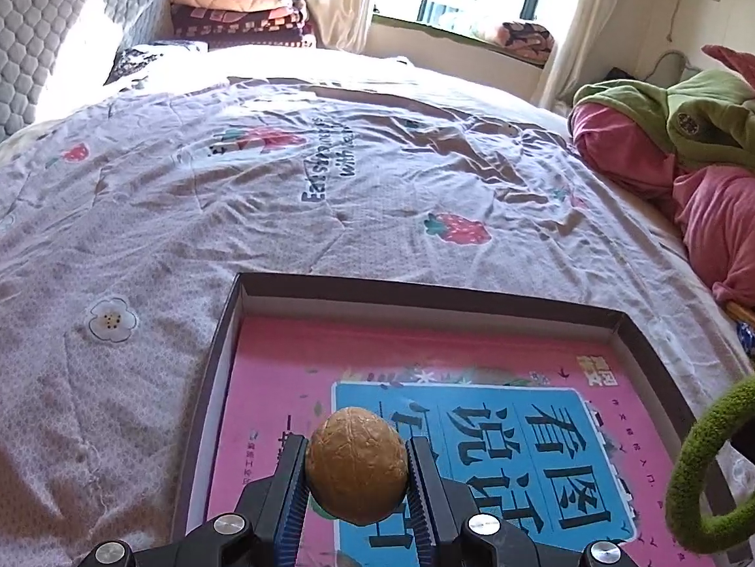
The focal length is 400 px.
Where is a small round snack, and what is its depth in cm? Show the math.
Pixel: (354, 456)
Edges: (337, 516), (377, 415)
Apparent size = √((377 − 337)² + (516 − 415)²) = 109 px
Real size ≈ 2.9 cm
Distance from the camera = focal length × real size ÷ apparent size = 400 × 2.9 ÷ 109 = 10.6 cm
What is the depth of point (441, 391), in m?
0.233
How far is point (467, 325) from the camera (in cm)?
27.3
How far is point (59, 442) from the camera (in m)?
0.160
